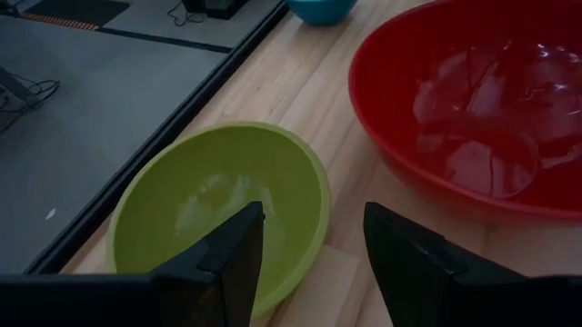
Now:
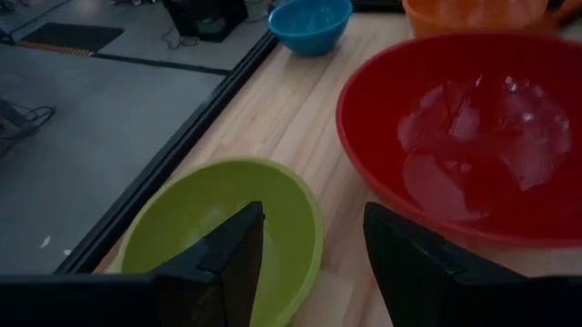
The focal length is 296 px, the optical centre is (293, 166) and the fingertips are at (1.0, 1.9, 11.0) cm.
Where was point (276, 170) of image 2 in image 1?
[283, 137]
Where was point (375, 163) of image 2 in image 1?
[388, 131]
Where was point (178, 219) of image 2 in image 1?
[176, 186]
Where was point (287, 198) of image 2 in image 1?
[294, 165]
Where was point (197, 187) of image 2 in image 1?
[197, 153]
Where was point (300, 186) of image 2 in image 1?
[308, 156]
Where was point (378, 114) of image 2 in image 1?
[393, 82]
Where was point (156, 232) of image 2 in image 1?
[152, 199]
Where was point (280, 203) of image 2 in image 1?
[286, 171]
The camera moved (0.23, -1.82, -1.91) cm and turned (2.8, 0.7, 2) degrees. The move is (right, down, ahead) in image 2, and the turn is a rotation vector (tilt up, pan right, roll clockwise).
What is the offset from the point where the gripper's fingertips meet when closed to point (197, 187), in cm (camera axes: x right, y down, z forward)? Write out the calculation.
In image 1: (197, 153)
Lens distortion: small
Corrected for the turn = (197, 153) rotated by (-2.8, -0.7, -2) degrees = (193, 171)
Shift in y = 171 − 187 = -16 px
Pixels from centre = 171 − 166 = 5 px
Depth = (focal length × move down − pixels from centre × move ahead) / shift = (296 × (-1.82) − 5 × (-1.91)) / (-16) = (-538.72 − (-9.55)) / (-16) = -529.17 / (-16) = 33.1 cm
Right of the camera = (x − centre x) × depth / focal length = (197 − 293) × 33.1 / 296 = -10.7 cm
Down from the camera = (y − centre y) × depth / focal length = (187 − 166) × 33.1 / 296 = 2.3 cm
Offset = (right, down, depth) − fingertips = (-10.7, 2.3, 33.1) − (1.0, 1.9, 11.0) = (-11.7, 0.4, 22.1) cm
If I closed now, would that point be between the fingertips? no
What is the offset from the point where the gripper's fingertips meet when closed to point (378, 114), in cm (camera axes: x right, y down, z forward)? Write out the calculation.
In image 1: (393, 82)
Lens distortion: small
Corrected for the turn = (393, 82) rotated by (-2.8, -0.7, -2) degrees = (385, 94)
Shift in y = 94 − 114 = -20 px
Pixels from centre = 94 − 166 = -72 px
Depth = (focal length × move down − pixels from centre × move ahead) / shift = (296 × (-1.82) − (-72) × (-1.91)) / (-20) = (-538.72 − 137.52) / (-20) = -676.24 / (-20) = 33.8 cm
Right of the camera = (x − centre x) × depth / focal length = (378 − 293) × 33.8 / 296 = 9.7 cm
Down from the camera = (y − centre y) × depth / focal length = (114 − 166) × 33.8 / 296 = -5.9 cm
Offset = (right, down, depth) − fingertips = (9.7, -5.9, 33.8) − (1.0, 1.9, 11.0) = (8.7, -7.8, 22.8) cm
If I closed now, would that point be between the fingertips? no
